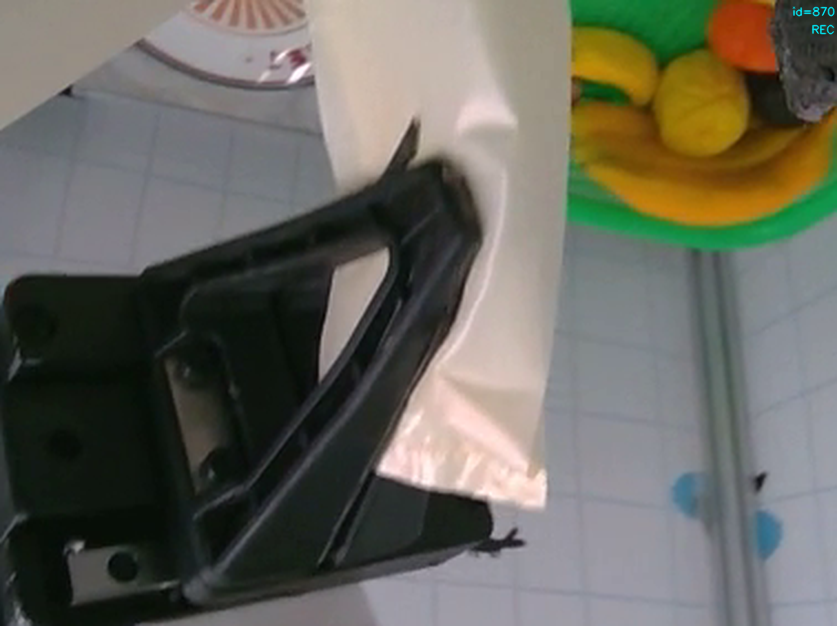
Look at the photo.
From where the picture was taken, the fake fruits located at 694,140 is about 63 cm away.
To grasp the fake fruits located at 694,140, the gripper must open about 6 cm.
